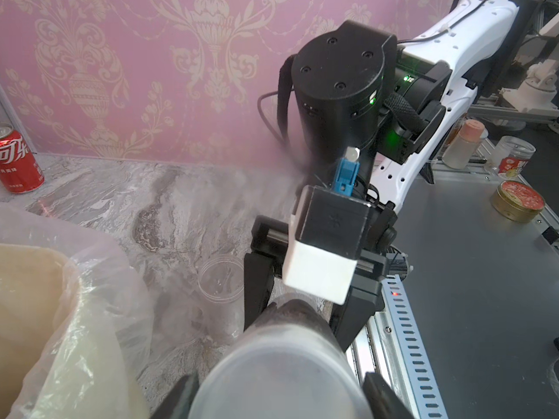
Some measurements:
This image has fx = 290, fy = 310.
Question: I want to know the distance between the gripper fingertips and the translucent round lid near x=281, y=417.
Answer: about 1.2 centimeters

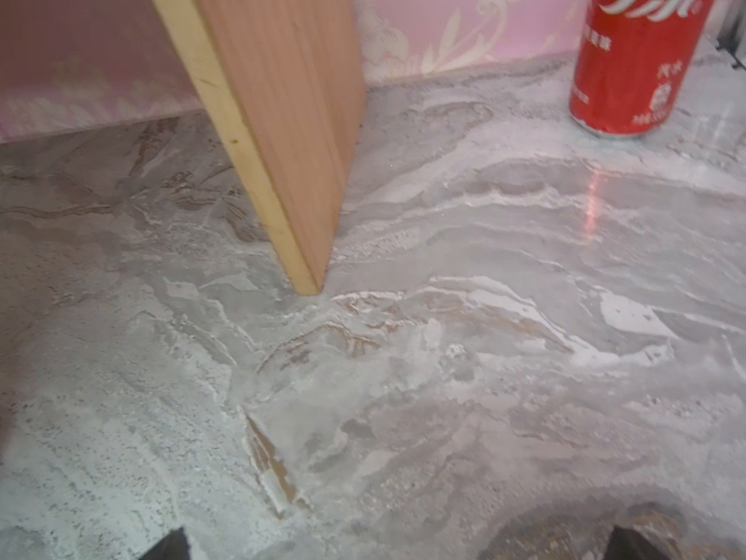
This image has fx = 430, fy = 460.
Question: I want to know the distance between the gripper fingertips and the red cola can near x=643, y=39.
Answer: about 27.9 centimeters

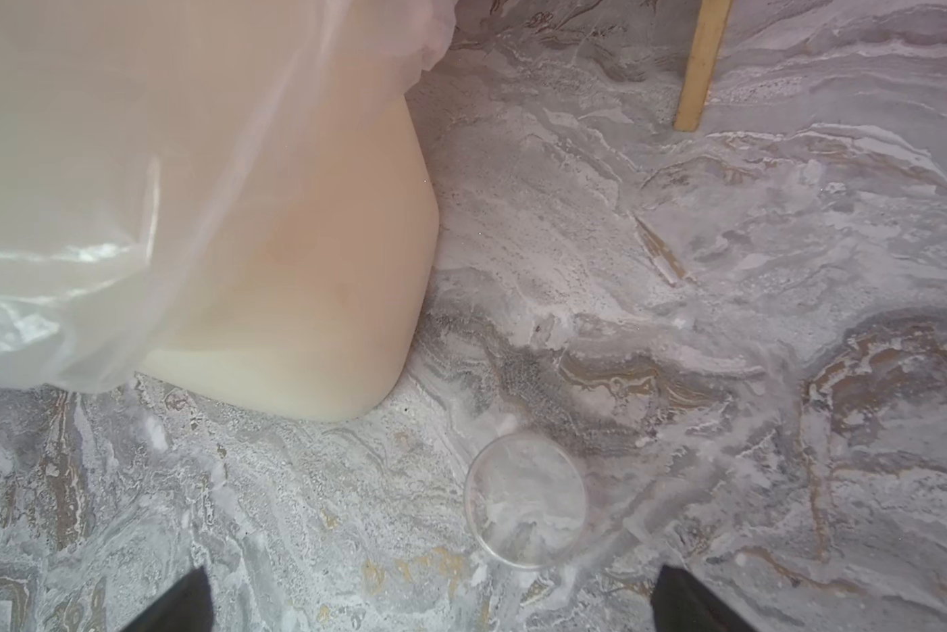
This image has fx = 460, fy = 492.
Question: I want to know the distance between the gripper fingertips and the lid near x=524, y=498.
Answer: about 16.7 centimeters

